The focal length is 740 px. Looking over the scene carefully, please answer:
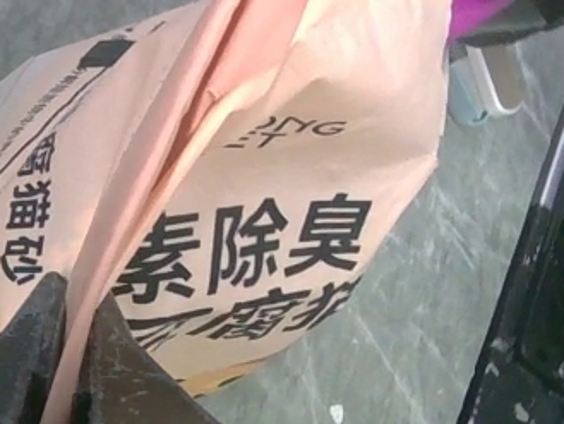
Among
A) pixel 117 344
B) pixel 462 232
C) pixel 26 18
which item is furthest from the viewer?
pixel 462 232

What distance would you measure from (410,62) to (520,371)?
38.2 centimetres

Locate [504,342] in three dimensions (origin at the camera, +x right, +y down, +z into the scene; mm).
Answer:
(134, 81, 502)

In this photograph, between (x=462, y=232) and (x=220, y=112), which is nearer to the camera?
(x=220, y=112)

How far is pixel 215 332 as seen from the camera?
0.188m

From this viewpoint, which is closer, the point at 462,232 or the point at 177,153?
the point at 177,153

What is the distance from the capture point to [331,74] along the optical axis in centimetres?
14.6

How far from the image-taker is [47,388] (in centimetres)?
8.9

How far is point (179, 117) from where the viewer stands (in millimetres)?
119

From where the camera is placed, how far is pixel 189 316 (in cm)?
17.7

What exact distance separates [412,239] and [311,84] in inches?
13.86

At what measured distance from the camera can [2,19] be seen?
1.218 feet

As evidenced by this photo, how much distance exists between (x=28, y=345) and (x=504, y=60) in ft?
1.569

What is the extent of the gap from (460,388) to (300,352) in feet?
0.370

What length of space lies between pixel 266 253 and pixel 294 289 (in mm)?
17

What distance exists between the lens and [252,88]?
0.406 ft

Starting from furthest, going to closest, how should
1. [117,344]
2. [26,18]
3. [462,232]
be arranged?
[462,232], [26,18], [117,344]

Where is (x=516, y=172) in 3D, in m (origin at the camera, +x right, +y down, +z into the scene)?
(0.157, -0.028, 0.560)

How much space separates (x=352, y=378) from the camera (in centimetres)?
43.0

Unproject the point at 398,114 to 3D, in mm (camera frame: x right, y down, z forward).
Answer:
(24, -21, 165)

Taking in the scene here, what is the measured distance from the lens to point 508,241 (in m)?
0.534

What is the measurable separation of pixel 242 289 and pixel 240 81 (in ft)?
0.234
